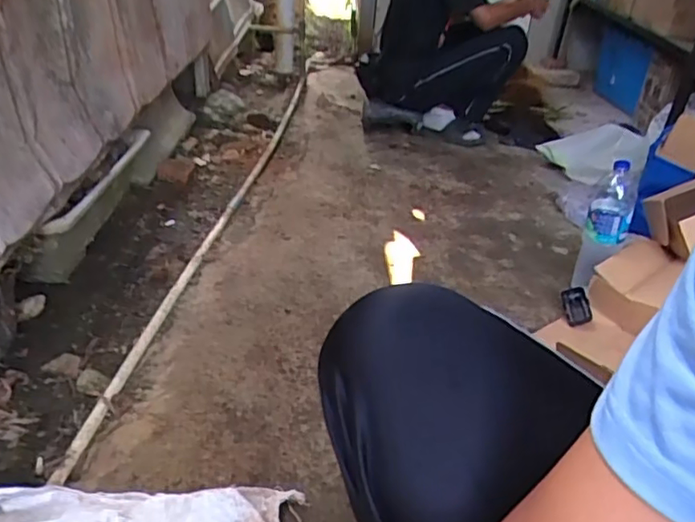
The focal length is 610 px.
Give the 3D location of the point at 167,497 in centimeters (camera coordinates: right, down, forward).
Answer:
(-23.1, 30.4, 77.9)

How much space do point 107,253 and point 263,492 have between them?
70.9cm

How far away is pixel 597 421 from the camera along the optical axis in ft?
1.025

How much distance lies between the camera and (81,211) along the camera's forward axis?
1.147m

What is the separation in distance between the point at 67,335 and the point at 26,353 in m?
0.073

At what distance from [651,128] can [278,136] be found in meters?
1.138

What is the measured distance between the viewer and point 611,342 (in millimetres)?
1163

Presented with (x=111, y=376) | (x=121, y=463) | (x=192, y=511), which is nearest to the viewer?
(x=192, y=511)

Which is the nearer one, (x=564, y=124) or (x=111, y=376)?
(x=111, y=376)

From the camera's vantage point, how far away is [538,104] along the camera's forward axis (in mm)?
2187

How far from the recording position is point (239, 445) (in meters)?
0.916

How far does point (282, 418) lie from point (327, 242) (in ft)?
1.735

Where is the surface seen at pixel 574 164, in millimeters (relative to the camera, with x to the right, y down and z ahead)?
(622, -265, 1662)

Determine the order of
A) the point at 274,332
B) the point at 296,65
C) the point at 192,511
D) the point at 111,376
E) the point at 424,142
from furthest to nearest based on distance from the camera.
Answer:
the point at 296,65
the point at 424,142
the point at 274,332
the point at 111,376
the point at 192,511

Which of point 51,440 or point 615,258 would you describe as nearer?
point 51,440

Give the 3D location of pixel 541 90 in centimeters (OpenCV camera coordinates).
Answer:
(73.4, -64.6, 229.7)

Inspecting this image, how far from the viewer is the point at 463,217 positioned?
1.540 m

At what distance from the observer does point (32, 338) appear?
1073 millimetres

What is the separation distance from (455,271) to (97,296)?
0.744m

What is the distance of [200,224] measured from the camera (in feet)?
4.745

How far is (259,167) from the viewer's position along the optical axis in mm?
1746

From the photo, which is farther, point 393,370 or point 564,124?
point 564,124

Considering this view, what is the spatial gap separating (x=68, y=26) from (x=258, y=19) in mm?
1603
